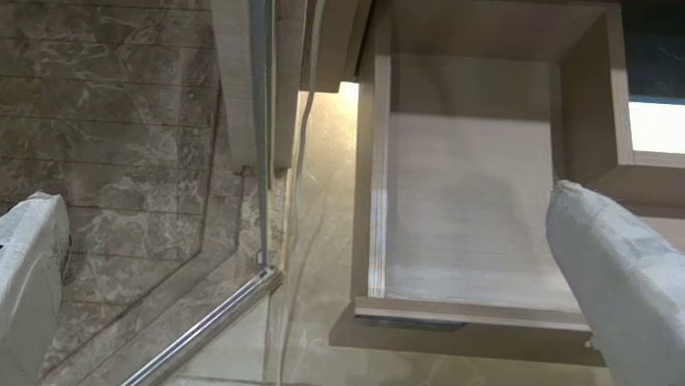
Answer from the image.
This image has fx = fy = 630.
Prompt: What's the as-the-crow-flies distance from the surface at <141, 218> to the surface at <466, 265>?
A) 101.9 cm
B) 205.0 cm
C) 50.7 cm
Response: C

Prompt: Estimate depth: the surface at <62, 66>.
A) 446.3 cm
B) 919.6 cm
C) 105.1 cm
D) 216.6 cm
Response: C

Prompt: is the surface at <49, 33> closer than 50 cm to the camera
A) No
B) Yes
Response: A

